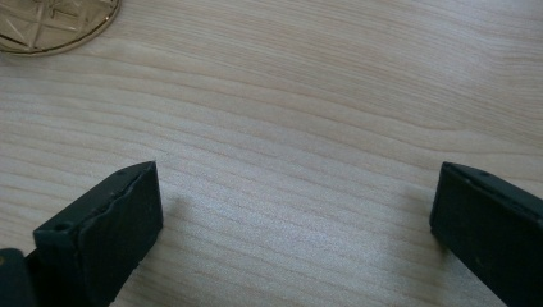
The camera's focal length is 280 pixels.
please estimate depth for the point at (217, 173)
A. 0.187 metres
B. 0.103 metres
B. 0.103 metres
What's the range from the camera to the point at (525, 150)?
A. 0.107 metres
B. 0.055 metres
A. 0.107 metres
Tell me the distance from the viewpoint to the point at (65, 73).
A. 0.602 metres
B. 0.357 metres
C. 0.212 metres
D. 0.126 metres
D. 0.126 metres
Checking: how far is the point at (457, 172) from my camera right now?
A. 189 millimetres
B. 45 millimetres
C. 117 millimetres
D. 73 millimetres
D. 73 millimetres
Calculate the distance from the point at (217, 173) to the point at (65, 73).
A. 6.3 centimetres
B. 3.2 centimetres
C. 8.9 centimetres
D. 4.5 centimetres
C. 8.9 centimetres
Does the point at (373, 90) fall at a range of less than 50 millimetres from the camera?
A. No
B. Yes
A. No
